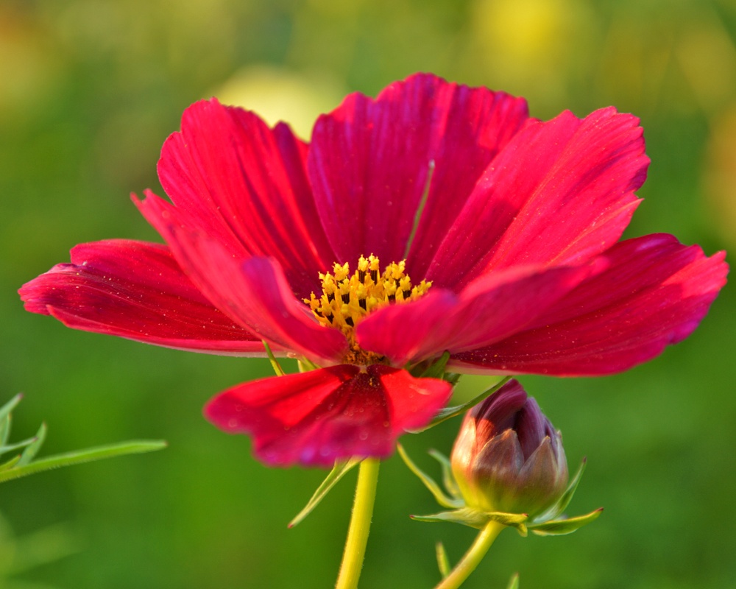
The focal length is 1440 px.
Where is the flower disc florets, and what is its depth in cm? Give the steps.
Position in the image: (362, 298)
Edges: (324, 325), (405, 267)
Size in pixels = sqrt((405 - 324)**2 + (325 - 267)**2) = 100 px
True size ~ 1.1 cm
Depth = focal length * true size / size in pixels = 1440 * 1.1 / 100 = 15.8 cm
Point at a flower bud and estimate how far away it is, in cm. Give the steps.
Position in the image: (509, 456)
Edges: (496, 392), (530, 519)
Size in pixels = sqrt((530 - 496)**2 + (519 - 392)**2) = 131 px
True size ~ 1.3 cm
Depth = focal length * true size / size in pixels = 1440 * 1.3 / 131 = 14.3 cm
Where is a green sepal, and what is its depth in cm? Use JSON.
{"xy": [461, 407], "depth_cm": 12.6}
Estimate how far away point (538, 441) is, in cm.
14.0
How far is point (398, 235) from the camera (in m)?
0.165
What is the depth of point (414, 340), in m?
0.125
